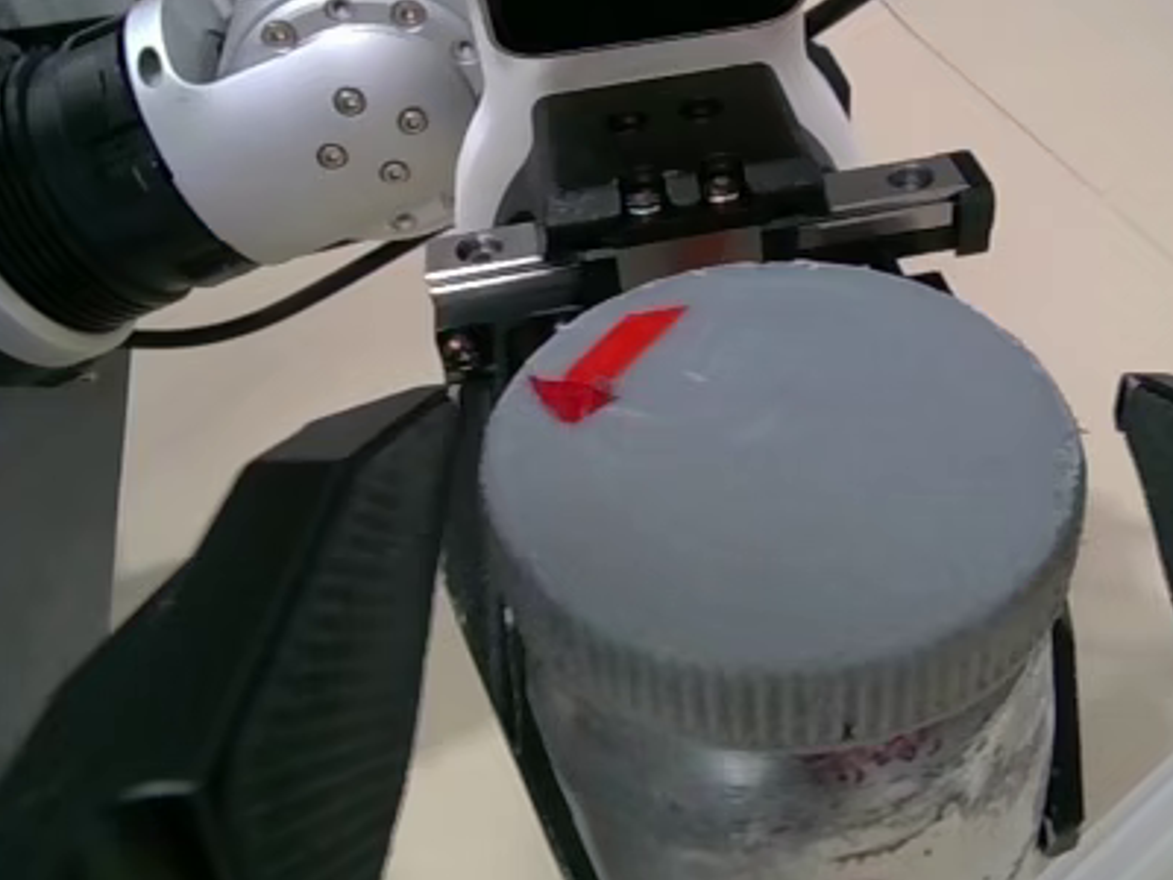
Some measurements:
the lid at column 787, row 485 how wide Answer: about 4.1 cm
